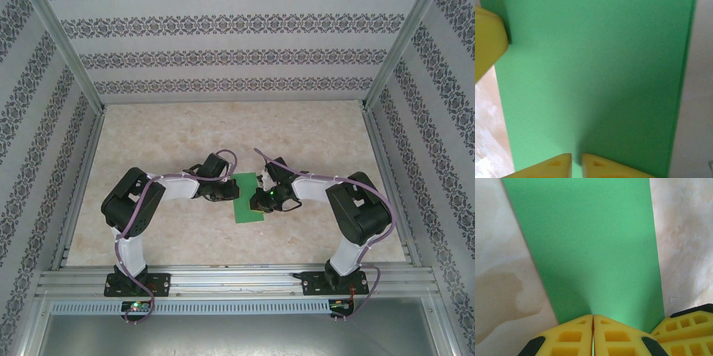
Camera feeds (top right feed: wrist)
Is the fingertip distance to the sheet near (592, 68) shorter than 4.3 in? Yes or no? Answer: Yes.
